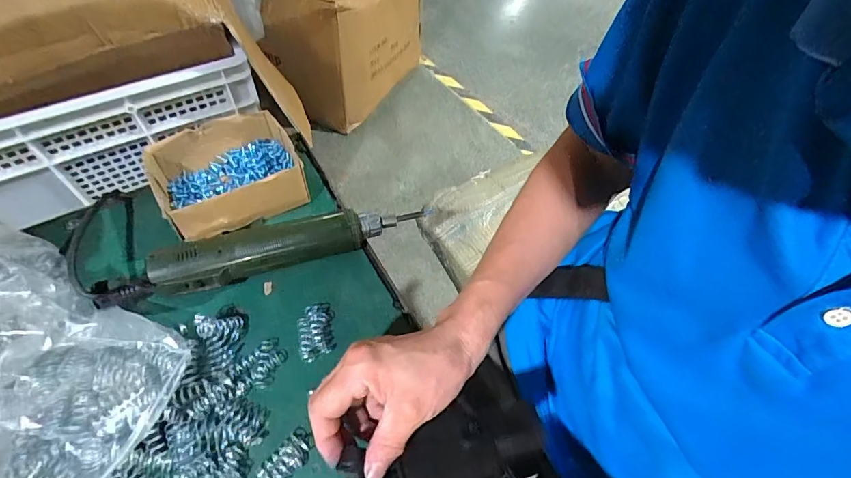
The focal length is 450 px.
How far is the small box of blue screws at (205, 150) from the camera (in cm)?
45.2
